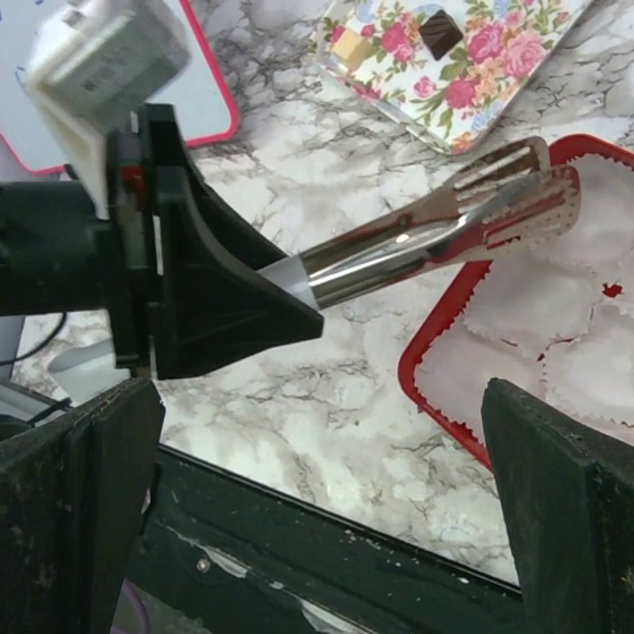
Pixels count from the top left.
After mirroring the image top-to-bottom, is the dark square seen at (441, 33) on the right or left side?
Answer:
Right
For someone standing behind the camera and looking the same way, is the dark square seen at (441, 33) to their left or right?
Answer:
Right
With the camera turning leftward, would whatever is at the centre of the current view leave the shot later or earlier than the red box seen at (575, 145)?
Answer:
Later
